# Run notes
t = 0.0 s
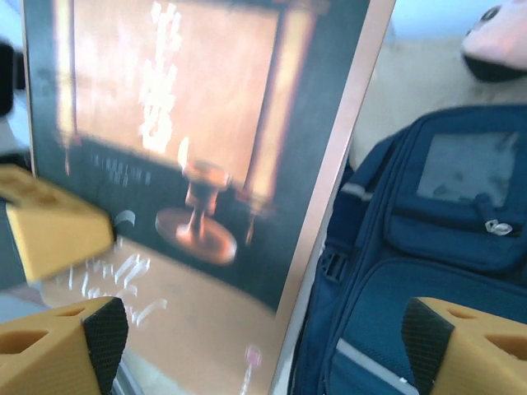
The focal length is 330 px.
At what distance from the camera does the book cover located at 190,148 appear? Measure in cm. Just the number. 12.0
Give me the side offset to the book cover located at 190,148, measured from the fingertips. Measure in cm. left: 2.8
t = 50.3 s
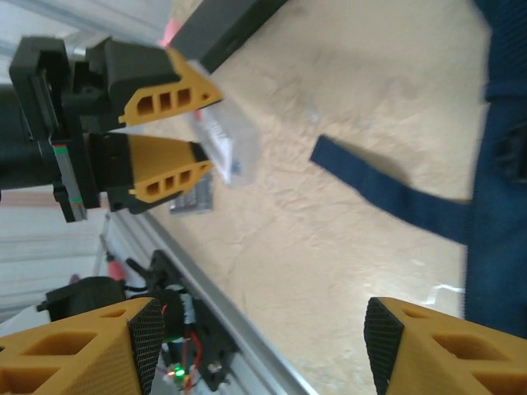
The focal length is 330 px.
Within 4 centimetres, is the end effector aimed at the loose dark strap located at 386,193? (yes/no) No
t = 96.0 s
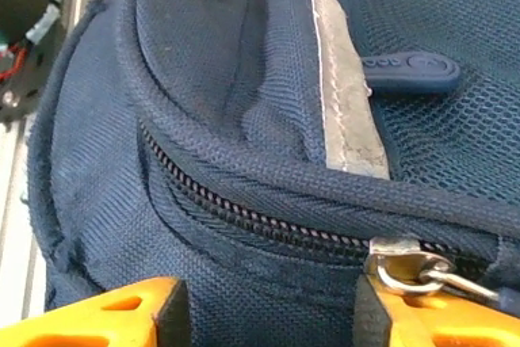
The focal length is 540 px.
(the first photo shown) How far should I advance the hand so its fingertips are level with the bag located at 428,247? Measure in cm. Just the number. 18.5
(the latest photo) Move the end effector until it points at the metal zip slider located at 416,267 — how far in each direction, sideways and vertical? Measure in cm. right: 2.2 / up: 1.3
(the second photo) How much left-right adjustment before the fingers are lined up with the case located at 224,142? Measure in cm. left: 2.3
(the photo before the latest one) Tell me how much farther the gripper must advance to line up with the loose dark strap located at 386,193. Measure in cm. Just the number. 13.5
